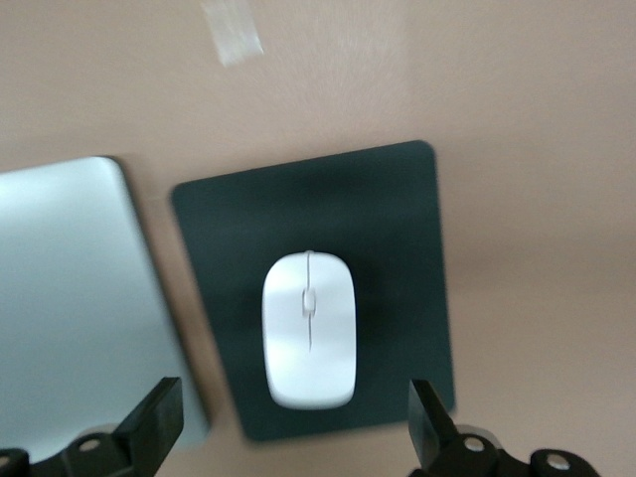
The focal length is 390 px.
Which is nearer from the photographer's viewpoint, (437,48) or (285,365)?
(437,48)

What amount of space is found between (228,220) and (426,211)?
0.124 meters

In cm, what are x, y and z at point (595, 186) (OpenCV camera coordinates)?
(17.0, -3.5, 23.6)

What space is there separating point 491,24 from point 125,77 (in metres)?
0.204

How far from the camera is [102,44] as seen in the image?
209 mm

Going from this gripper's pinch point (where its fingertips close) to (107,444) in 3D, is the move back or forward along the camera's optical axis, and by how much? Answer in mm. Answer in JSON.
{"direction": "back", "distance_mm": 59}

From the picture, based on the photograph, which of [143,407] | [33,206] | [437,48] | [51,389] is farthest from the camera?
[51,389]

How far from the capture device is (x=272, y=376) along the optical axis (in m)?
0.260

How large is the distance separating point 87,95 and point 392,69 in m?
0.173

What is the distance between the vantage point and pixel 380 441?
299 millimetres

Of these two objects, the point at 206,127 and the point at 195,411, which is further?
the point at 195,411

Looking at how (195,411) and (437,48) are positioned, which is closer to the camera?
(437,48)

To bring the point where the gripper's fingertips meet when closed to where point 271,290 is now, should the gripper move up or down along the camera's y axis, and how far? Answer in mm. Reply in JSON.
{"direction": "up", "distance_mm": 32}

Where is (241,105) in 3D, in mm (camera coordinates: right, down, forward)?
(-45, -78, 220)

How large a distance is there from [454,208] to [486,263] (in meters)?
0.045

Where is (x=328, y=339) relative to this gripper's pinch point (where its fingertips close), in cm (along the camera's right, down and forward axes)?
(1.5, 0.1, 9.0)

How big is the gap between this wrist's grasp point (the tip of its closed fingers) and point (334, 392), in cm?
11.3

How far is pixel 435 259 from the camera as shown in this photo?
25.0 centimetres

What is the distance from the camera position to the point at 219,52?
0.691ft

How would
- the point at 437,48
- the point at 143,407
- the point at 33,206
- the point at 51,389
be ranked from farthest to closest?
1. the point at 51,389
2. the point at 33,206
3. the point at 437,48
4. the point at 143,407

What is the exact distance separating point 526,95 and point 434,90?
0.053 meters

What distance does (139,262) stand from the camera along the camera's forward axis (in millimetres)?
242

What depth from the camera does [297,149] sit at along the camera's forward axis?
0.228m

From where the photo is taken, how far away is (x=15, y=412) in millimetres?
281

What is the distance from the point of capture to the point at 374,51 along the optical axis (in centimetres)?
21.1

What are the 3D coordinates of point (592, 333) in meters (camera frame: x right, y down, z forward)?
(0.191, 0.064, 0.269)

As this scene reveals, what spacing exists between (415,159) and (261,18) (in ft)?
0.380
